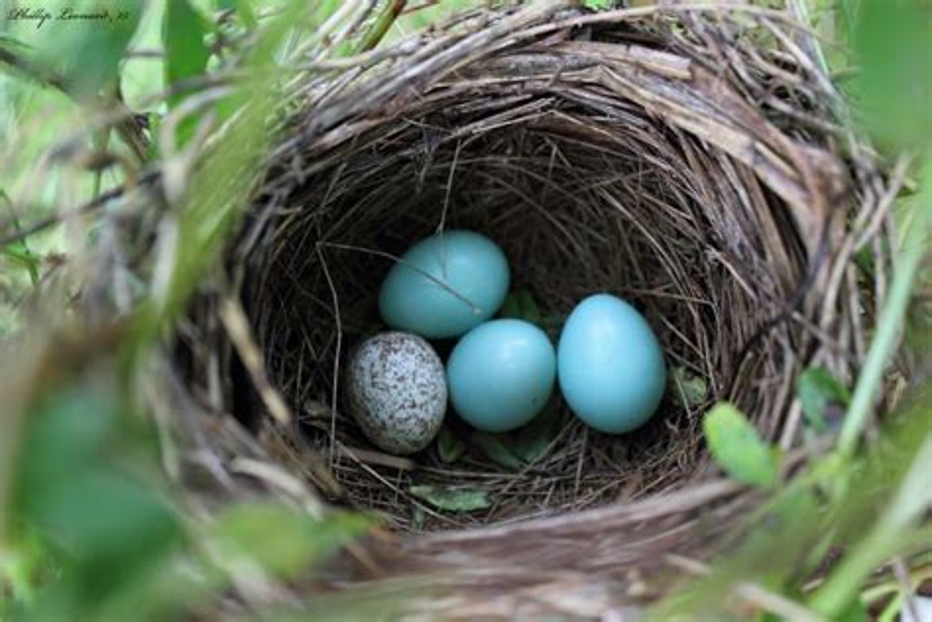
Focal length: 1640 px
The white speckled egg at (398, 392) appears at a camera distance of 13 inches.
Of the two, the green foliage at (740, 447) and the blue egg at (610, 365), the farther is the blue egg.
